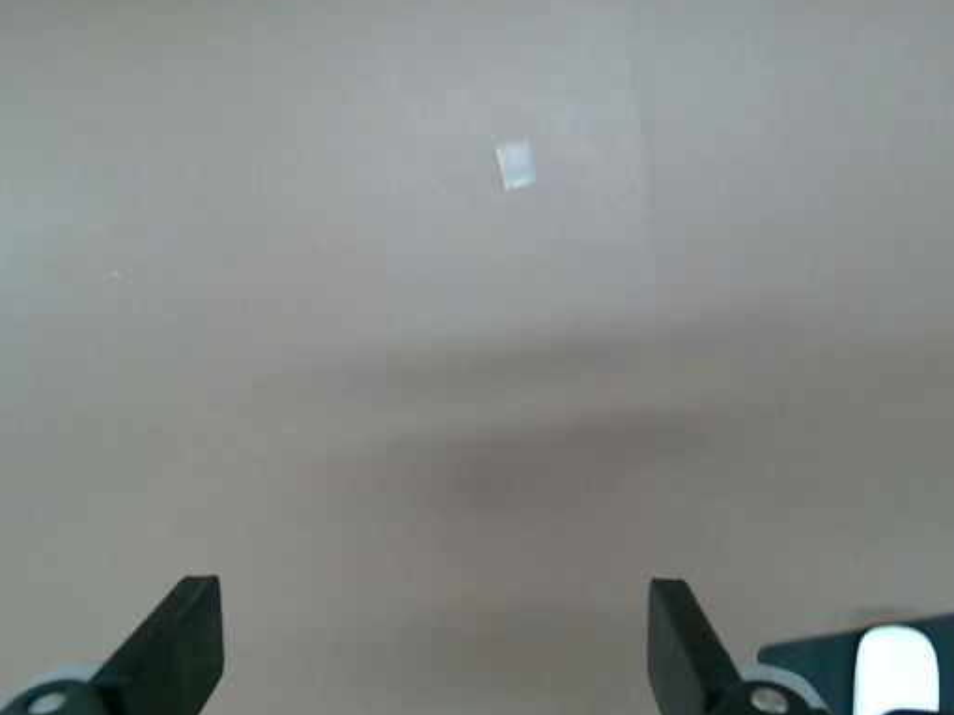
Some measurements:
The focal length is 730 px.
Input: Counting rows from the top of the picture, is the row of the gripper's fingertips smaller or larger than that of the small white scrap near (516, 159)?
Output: larger
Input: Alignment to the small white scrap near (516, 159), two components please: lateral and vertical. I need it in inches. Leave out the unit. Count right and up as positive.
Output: [1.4, 5.8]
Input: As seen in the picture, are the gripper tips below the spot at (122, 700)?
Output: no
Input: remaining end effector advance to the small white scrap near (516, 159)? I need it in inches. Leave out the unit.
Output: 14.9
